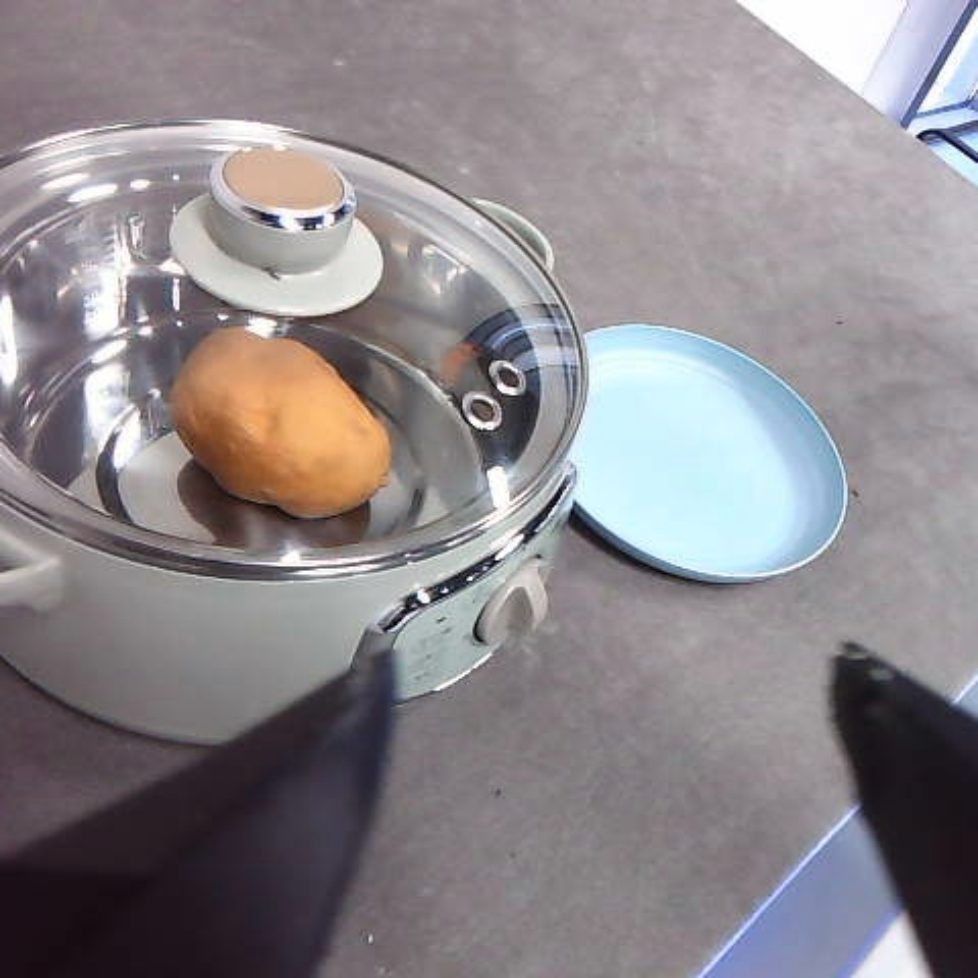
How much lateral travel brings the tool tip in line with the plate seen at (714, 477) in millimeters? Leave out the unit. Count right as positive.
+59
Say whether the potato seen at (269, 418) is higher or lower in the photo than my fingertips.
higher
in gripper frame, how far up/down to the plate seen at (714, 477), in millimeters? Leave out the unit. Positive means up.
-118
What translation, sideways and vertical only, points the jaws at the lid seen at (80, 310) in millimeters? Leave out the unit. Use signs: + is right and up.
(-217, +8)
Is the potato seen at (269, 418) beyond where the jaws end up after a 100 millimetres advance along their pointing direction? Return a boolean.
true
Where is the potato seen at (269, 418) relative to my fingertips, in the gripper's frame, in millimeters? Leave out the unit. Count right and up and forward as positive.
(-134, -27, +229)
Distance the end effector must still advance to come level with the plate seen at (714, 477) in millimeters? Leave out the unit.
416
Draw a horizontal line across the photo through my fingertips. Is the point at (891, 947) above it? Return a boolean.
false
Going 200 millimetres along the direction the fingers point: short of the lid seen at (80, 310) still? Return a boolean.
true
